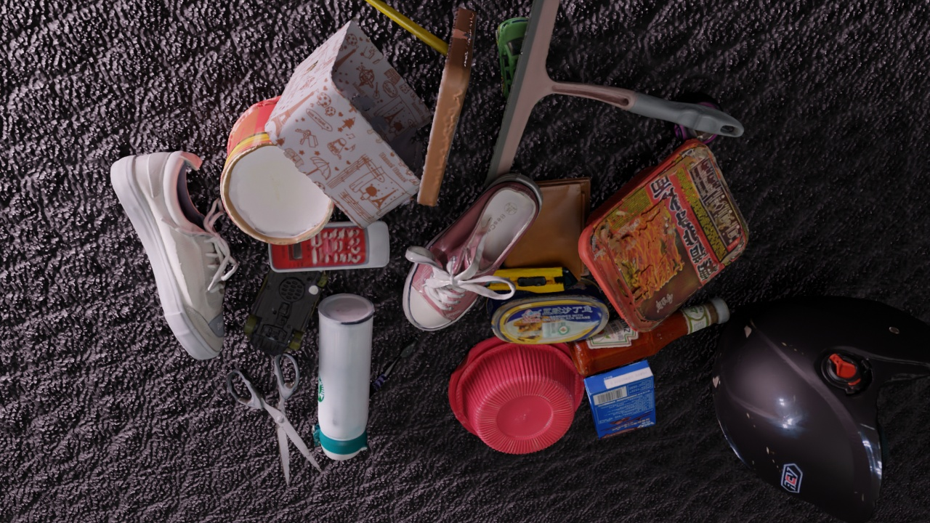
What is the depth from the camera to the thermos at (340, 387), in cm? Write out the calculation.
Edge pixels: (345, 293), (341, 460)
True size parallel to the image plane: about 21.2 cm
Size in the image = sqrt((345 - 341)^2 + (460 - 293)^2) = 167 px
Focal length: about 670 px
Distance from the camera = focal length * true size / size in the image = 670 * 21.2 / 167 = 85.1 cm
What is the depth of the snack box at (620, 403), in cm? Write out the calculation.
Edge pixels: (590, 408), (654, 391)
True size parallel to the image plane: about 8.9 cm
Size in the image = sqrt((654 - 590)^2 + (408 - 391)^2) = 66 px
Distance from the camera = focal length * true size / size in the image = 670 * 8.9 / 66 = 90.3 cm
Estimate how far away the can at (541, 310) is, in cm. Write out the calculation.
Edge pixels: (491, 328), (607, 305)
True size parallel to the image plane: about 14.8 cm
Size in the image = sqrt((607 - 491)^2 + (328 - 305)^2) = 118 px
Distance from the camera = focal length * true size / size in the image = 670 * 14.8 / 118 = 84.0 cm
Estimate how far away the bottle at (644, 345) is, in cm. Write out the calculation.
Edge pixels: (572, 358), (728, 306)
True size parallel to the image plane: about 21.2 cm
Size in the image = sqrt((728 - 572)^2 + (358 - 306)^2) = 164 px
Distance from the camera = focal length * true size / size in the image = 670 * 21.2 / 164 = 86.6 cm
